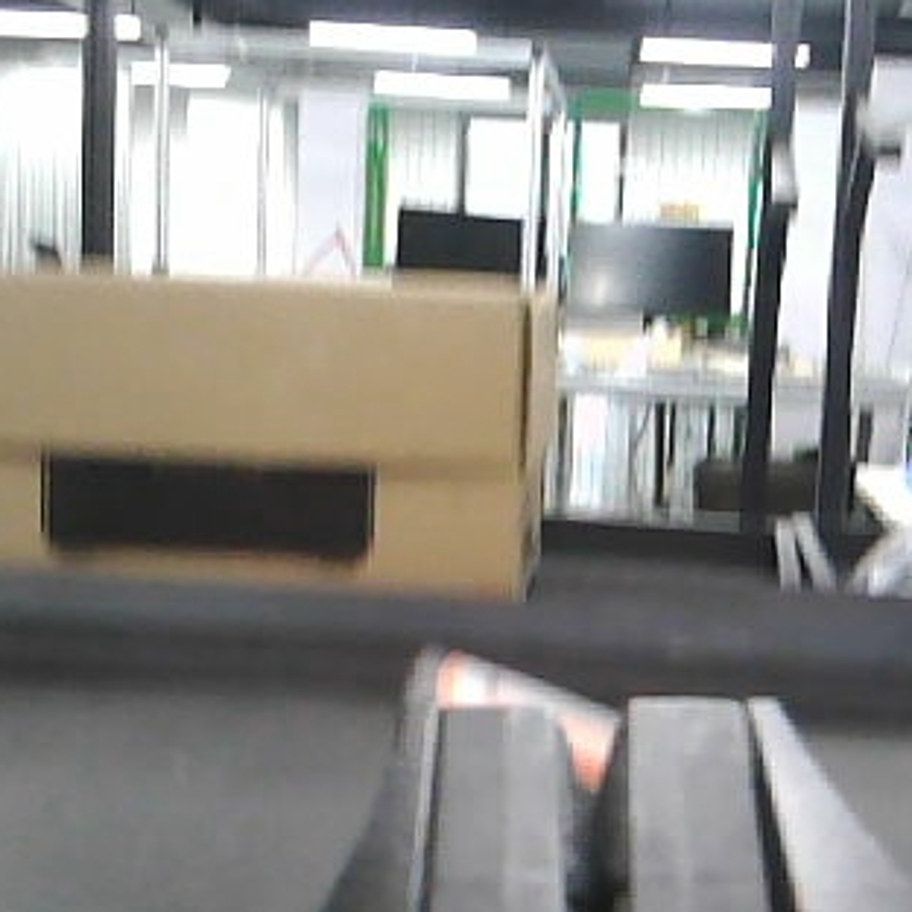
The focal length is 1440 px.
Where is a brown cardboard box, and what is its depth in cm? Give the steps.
Pixel: (410, 390)
Edges: (211, 578), (226, 280)
Size in the image = √((226 − 211)² + (578 − 280)²) = 298 px
True size ≈ 22.9 cm
Distance = focal length × true size / size in the image = 1440 × 22.9 / 298 = 110.7 cm
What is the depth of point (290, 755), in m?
0.93
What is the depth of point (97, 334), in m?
1.07
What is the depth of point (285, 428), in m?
1.08
